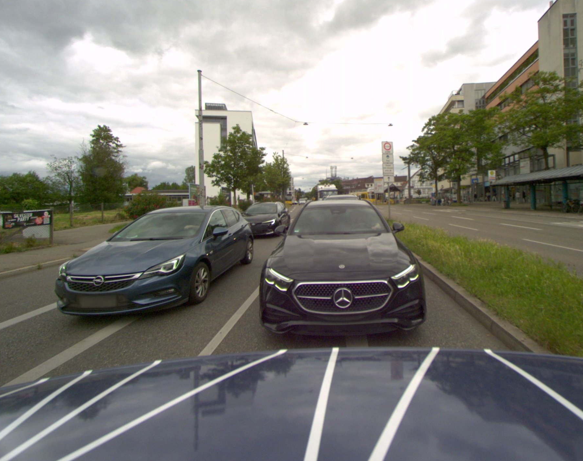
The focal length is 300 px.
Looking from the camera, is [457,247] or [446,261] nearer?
[446,261]

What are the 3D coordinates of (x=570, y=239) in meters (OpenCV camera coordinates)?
(10.99, 0.40, 10.18)

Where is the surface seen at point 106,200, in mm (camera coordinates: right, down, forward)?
(-29065, -5258, 52805)

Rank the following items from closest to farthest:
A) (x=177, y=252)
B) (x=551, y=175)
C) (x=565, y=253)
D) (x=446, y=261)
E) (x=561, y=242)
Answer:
(x=177, y=252) → (x=446, y=261) → (x=565, y=253) → (x=561, y=242) → (x=551, y=175)

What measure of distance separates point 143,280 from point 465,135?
38.3 meters

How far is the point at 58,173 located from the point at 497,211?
57431 millimetres

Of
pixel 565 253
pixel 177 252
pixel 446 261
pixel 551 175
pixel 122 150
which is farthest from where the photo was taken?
pixel 122 150

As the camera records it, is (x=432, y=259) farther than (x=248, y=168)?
No

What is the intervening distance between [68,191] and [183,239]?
174ft

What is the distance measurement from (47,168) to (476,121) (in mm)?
60490

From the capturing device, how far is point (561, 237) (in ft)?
34.5

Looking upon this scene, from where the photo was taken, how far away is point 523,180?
22190mm

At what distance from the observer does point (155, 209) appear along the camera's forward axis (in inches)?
645

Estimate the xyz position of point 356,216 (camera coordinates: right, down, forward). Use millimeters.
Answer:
(1100, -236, 4740)

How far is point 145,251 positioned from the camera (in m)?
4.94

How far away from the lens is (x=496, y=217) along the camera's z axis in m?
20.4

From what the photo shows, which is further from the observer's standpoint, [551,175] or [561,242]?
[551,175]

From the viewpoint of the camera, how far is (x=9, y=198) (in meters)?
42.9

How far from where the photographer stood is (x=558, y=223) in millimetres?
15656

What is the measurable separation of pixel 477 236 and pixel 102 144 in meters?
62.3

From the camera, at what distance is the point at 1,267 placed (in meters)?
8.91

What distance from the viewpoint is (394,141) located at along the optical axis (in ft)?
43.4

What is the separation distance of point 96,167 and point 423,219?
2067 inches
